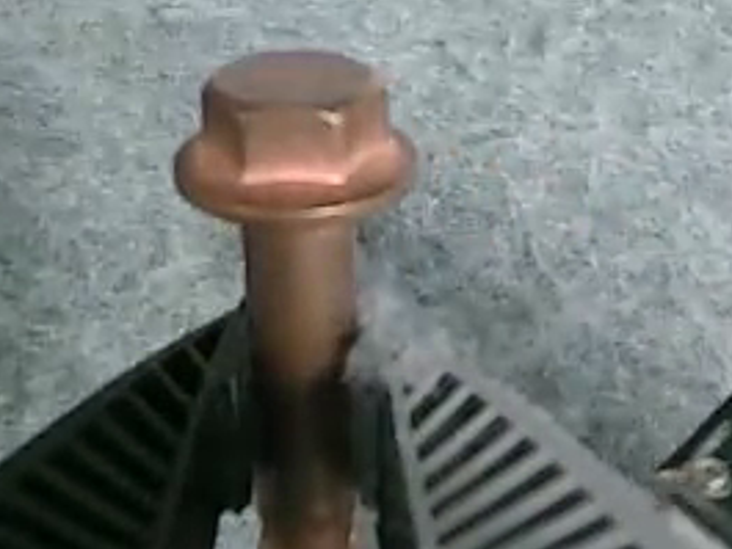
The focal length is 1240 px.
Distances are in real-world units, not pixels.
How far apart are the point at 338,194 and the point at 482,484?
27mm

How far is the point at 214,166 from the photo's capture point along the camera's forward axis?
0.110m

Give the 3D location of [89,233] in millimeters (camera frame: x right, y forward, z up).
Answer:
(-58, 259, 9)

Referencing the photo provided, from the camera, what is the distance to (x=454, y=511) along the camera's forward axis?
10.0cm

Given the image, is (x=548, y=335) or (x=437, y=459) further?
(x=548, y=335)

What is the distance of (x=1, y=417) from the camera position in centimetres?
23.8

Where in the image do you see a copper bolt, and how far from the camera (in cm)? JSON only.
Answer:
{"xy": [296, 155], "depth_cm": 10.7}

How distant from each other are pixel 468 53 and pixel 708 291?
0.080 m

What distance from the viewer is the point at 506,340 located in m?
0.268

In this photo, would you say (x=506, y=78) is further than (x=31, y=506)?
Yes

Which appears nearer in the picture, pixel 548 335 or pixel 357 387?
pixel 357 387

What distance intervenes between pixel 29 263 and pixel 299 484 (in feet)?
0.463

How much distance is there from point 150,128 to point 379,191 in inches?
6.76

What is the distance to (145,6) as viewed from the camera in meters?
0.289

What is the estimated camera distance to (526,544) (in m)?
0.096

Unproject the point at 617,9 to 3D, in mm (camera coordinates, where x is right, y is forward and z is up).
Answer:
(65, 320, 69)

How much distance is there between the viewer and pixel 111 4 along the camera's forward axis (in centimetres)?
28.7

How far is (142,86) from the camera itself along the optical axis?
0.914ft
